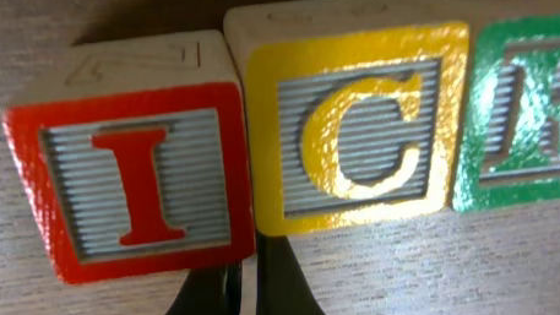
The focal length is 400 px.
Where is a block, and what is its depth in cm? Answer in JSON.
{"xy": [124, 125], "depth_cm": 5.1}
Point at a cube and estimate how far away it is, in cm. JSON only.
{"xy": [543, 153], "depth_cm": 5.9}
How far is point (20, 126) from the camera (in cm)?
5.0
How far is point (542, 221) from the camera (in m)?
0.11
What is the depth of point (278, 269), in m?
0.07
